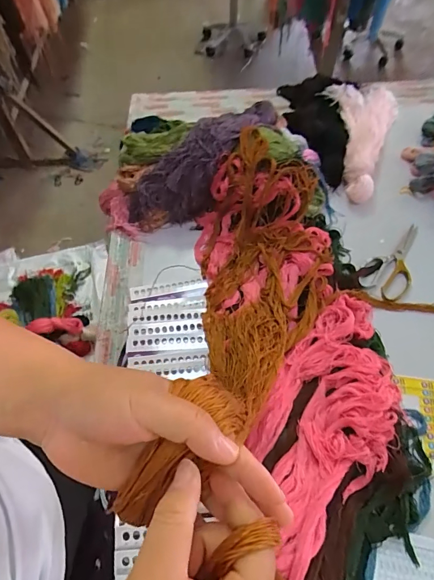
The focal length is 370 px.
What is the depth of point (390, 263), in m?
0.80
